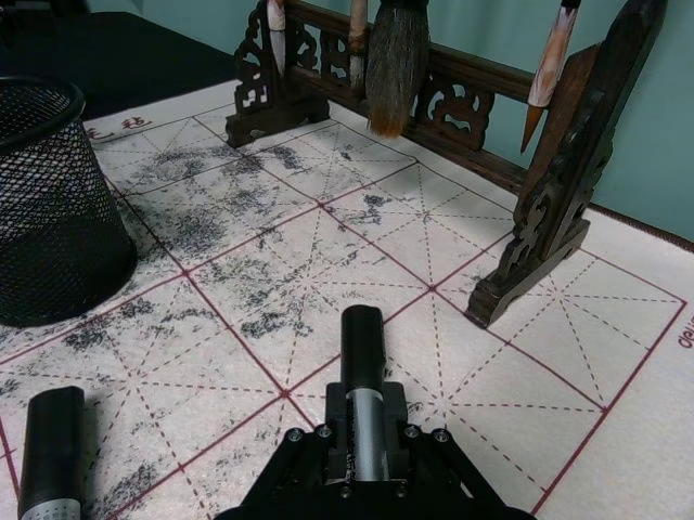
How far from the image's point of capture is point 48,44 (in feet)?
1.881

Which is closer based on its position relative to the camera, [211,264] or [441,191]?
[211,264]

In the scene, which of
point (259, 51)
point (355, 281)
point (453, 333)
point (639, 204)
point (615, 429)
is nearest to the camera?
point (615, 429)

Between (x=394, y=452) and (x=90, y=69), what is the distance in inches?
22.23

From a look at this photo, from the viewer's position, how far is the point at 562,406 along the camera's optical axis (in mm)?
190

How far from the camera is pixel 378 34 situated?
218 mm

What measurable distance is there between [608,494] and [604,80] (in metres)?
0.163

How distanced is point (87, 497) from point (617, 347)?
0.246 metres

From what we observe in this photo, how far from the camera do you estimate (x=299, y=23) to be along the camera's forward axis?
12.15 inches

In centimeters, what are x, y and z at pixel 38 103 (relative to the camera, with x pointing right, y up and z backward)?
(-16.3, 8.4, -22.6)

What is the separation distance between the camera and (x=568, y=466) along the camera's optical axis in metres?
0.171

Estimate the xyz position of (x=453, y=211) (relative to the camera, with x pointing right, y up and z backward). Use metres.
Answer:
(0.077, 0.034, -0.299)

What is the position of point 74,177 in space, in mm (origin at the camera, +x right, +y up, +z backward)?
(-127, 39, -199)

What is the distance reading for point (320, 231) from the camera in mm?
281

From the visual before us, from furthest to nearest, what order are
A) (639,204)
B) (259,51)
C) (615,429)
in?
(259,51) > (639,204) > (615,429)

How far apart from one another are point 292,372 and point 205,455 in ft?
0.167

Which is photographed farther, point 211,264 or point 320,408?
point 211,264

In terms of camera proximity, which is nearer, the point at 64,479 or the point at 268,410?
the point at 64,479

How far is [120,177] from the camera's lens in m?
0.329

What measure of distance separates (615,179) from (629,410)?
6.91 inches

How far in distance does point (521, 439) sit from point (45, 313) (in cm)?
23.7

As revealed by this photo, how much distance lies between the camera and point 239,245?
0.269 m

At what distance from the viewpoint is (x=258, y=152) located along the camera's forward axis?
36.1 cm
